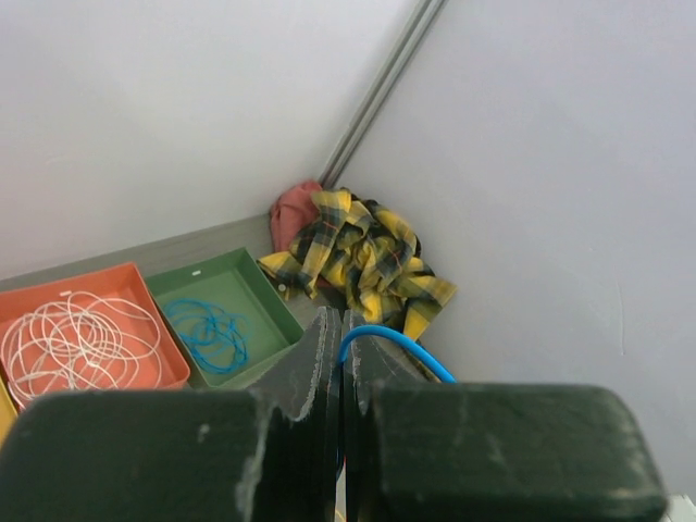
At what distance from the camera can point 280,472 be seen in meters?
0.040

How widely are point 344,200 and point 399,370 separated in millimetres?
706

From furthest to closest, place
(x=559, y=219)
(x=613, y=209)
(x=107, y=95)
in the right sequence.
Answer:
(x=559, y=219)
(x=613, y=209)
(x=107, y=95)

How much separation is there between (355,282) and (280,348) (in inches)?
6.90

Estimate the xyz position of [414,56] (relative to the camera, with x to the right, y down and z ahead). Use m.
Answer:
(0.113, -0.355, 0.727)

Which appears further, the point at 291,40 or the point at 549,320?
the point at 549,320

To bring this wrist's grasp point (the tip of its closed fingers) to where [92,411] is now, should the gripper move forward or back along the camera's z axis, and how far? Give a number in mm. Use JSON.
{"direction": "back", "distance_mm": 117}

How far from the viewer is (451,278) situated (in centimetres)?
80.5

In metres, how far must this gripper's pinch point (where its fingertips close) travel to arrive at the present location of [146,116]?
0.493

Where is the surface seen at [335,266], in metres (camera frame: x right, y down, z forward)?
(-0.025, 0.007, 0.776)

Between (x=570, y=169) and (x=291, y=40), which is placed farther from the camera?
(x=570, y=169)

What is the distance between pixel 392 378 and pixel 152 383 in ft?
2.000

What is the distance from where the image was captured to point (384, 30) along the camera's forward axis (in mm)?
672

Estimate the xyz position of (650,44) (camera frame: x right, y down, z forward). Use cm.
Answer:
(37.0, -26.9, 51.8)

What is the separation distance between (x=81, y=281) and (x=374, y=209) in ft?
1.606

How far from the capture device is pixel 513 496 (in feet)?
0.095

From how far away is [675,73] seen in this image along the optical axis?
51.1cm

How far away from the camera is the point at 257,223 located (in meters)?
0.882

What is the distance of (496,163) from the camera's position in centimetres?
68.8

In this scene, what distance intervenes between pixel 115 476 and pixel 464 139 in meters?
0.747

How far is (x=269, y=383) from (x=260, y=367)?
0.605m

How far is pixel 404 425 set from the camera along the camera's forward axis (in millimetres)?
32

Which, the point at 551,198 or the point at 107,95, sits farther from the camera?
the point at 551,198

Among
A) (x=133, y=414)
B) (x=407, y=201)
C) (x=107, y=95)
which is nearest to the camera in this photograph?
(x=133, y=414)

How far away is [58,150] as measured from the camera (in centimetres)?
48.8

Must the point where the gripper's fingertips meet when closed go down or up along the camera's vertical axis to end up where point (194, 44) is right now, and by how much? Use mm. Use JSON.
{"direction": "up", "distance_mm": 271}

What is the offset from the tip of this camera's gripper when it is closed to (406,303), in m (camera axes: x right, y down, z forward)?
(0.114, 0.061, 0.682)
